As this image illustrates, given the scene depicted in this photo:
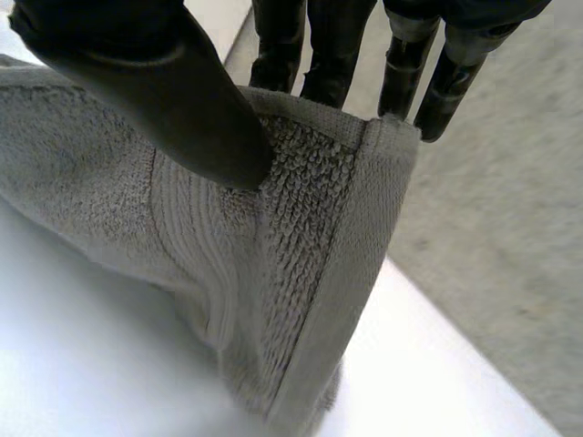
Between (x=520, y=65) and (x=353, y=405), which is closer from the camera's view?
(x=353, y=405)

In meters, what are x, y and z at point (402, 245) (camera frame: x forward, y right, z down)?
(0.742, 0.235, 0.062)

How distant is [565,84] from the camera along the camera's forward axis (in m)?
0.57

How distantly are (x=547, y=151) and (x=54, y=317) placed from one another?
71.6 centimetres

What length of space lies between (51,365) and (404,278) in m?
0.61

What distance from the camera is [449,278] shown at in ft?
2.24

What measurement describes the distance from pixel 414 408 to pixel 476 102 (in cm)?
52.7

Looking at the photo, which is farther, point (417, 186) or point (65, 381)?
point (417, 186)

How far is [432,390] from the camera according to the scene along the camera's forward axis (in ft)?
1.70

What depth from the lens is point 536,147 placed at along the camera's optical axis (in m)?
0.59

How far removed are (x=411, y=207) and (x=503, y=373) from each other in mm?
339

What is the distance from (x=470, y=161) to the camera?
65.9cm

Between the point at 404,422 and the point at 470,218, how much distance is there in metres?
0.38

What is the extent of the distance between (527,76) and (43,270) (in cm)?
74.7

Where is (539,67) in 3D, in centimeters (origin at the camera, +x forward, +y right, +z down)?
(59.0, 41.7, -24.5)

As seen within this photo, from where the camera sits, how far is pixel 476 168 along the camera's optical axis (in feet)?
2.14

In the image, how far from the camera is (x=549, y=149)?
58.3cm

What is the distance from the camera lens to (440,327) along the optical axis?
2.126ft

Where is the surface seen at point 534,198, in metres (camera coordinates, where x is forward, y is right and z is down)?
(0.597, 0.413, -0.029)

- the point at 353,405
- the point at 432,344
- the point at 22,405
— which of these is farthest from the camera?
the point at 432,344

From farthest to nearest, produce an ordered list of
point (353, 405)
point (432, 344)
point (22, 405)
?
point (432, 344), point (353, 405), point (22, 405)

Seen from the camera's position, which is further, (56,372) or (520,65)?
(520,65)

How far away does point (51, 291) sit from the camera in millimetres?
329
